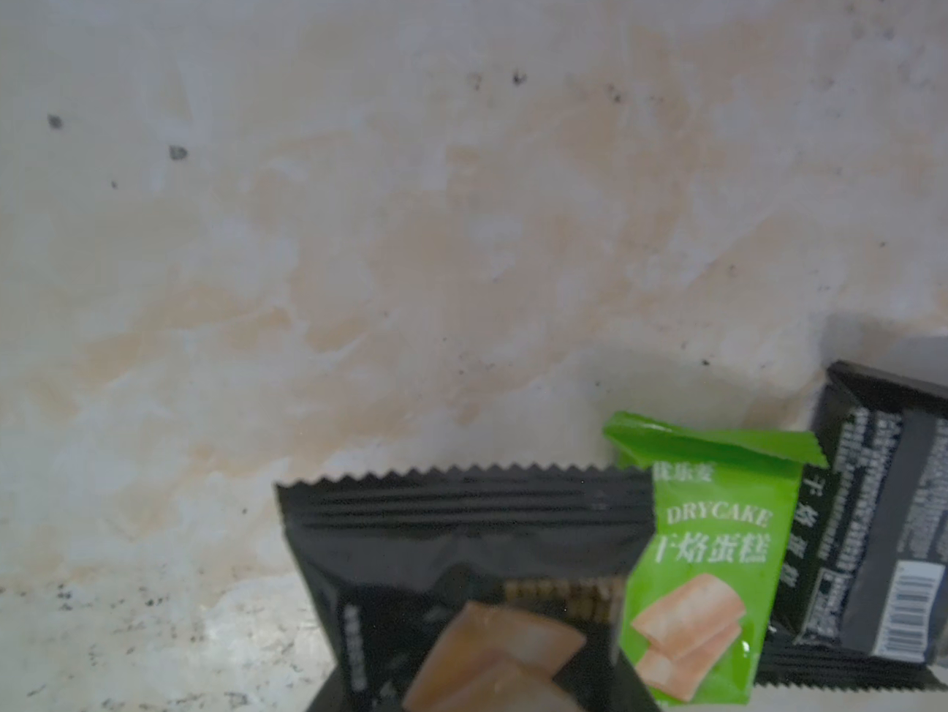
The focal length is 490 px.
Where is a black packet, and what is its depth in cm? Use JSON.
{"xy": [889, 514], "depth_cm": 12.0}
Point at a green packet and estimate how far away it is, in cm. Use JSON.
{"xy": [699, 596], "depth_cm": 12.2}
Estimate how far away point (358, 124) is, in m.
0.103
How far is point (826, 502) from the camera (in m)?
0.124
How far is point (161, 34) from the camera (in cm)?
9.6
